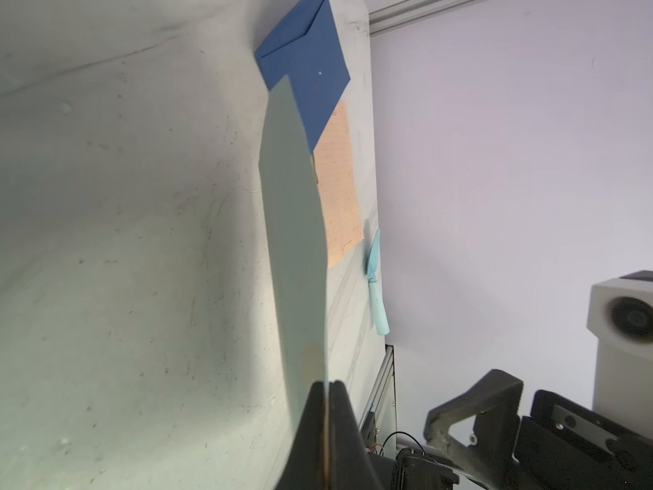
(1) Looking at this photo, what's the depth of pixel [587, 279] in cm? Just the number.
Solution: 53.0
(2) how far away is pixel [209, 353] from pixel [124, 292]
Use cm. Just the number.
Solution: 7.3
(3) What's the range from the camera to pixel [174, 428] in cm? Just the number.
Solution: 17.1
(4) I want to know how far pixel [390, 470] is from the camera. Use cm. Just the number.
Solution: 43.6
(5) Pixel [209, 353] is how far from the camera in cm? Just the number.
Solution: 19.5
(6) Is pixel [454, 288] more than 120 cm from where the picture was taken? True or false?
Solution: false
(7) Say the depth of pixel [224, 390]. Use cm. Just the number.
Solution: 20.7
(8) Distance of pixel [124, 292] from the lens in cm? Just the number.
Solution: 14.5
